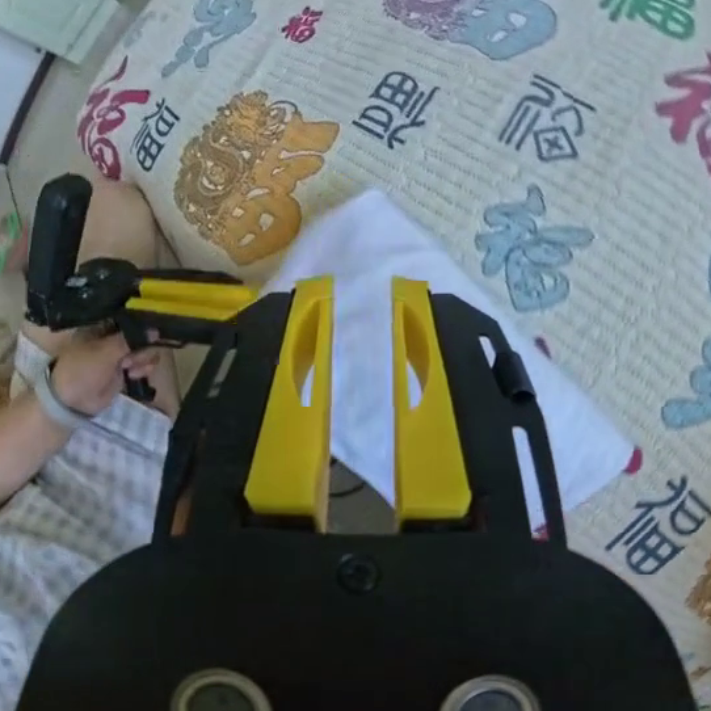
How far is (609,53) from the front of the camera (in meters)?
0.200

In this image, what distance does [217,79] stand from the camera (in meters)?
0.354

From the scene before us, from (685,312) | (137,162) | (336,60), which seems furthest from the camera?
(137,162)

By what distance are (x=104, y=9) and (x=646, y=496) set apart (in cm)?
281.4

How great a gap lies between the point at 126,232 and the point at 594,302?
0.526m

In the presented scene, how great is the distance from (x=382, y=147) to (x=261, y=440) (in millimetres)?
300

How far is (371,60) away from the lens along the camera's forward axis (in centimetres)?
28.5

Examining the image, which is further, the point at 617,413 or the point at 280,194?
the point at 280,194

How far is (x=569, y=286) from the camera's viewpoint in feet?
0.820

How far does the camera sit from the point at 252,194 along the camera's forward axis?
348 mm

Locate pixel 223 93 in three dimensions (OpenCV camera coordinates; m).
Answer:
(-0.163, -0.307, 0.351)

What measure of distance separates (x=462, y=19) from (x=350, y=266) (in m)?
0.271

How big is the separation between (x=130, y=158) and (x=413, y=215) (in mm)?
421

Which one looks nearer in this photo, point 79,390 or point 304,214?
point 79,390

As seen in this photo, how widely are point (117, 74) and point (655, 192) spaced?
76.1 cm

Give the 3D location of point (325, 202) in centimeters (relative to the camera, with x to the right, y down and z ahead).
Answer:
(-2.8, -14.0, 31.8)

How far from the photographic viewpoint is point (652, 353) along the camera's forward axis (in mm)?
230

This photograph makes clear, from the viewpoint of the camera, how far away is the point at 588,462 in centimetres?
23.5

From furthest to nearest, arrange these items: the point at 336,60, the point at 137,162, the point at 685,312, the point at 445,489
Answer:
the point at 137,162 > the point at 336,60 > the point at 685,312 > the point at 445,489

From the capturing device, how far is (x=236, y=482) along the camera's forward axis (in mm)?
67

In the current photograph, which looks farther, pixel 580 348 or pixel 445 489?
pixel 580 348

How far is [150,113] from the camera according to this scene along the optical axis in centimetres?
39.4

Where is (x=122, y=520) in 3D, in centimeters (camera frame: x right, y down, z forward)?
(-24.9, 18.7, 33.9)
